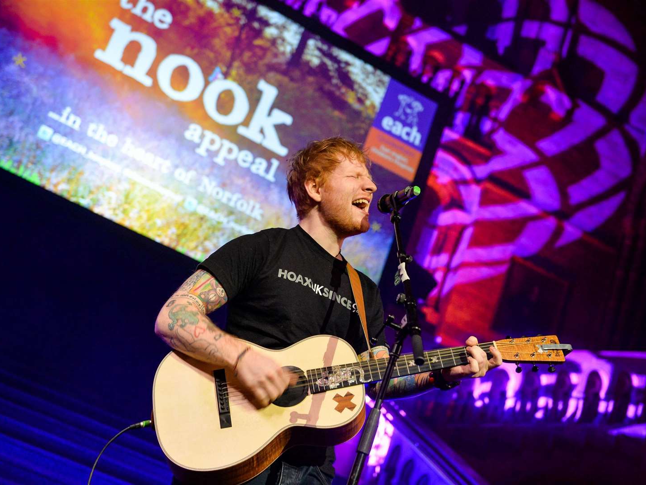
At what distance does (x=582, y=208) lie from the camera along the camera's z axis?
11.6m

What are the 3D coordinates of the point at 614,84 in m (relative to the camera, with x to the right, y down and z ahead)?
(6.23, -3.37, 11.63)

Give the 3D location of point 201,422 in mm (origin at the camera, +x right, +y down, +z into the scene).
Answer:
(-476, 703, 2155)

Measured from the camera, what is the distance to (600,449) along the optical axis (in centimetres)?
587

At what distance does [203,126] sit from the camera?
17.7 feet

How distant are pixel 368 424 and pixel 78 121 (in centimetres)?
428

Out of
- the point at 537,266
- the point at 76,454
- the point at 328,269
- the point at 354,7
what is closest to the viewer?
the point at 328,269

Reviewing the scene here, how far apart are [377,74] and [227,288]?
441cm

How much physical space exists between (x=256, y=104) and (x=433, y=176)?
5515mm

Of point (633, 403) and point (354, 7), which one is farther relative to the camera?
point (354, 7)

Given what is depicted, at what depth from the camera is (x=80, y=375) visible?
5.04m

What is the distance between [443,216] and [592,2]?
18.5ft

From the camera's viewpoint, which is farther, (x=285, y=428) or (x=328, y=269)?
(x=328, y=269)

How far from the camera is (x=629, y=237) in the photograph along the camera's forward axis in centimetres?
1120

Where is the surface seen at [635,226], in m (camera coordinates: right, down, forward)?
(6.41, -0.33, 11.17)

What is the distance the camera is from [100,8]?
17.2 feet

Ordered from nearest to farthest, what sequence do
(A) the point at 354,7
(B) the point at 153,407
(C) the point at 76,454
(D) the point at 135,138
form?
(B) the point at 153,407 → (C) the point at 76,454 → (D) the point at 135,138 → (A) the point at 354,7

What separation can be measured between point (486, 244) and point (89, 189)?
7.96m

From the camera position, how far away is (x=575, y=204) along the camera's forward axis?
455 inches

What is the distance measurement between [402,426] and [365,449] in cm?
237

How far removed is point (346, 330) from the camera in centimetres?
259

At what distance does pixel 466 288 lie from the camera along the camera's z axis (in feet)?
34.7

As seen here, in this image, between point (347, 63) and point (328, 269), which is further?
point (347, 63)
